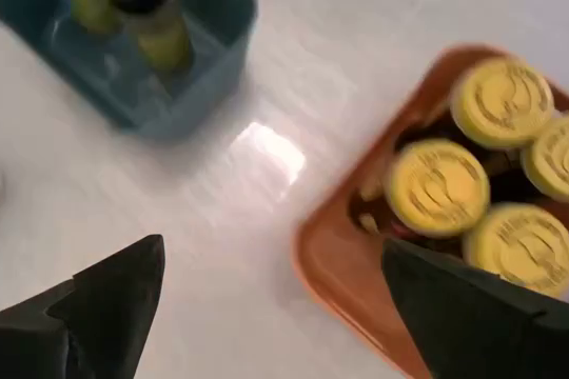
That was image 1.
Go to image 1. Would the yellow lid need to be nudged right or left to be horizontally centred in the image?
left
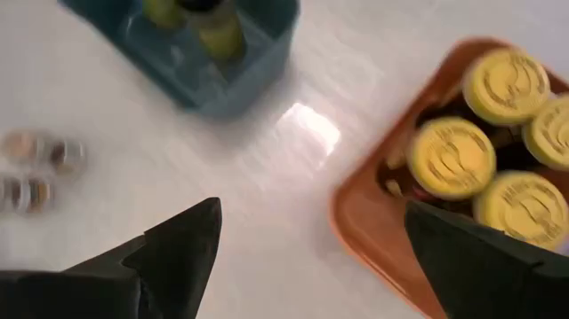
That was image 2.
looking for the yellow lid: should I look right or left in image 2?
right
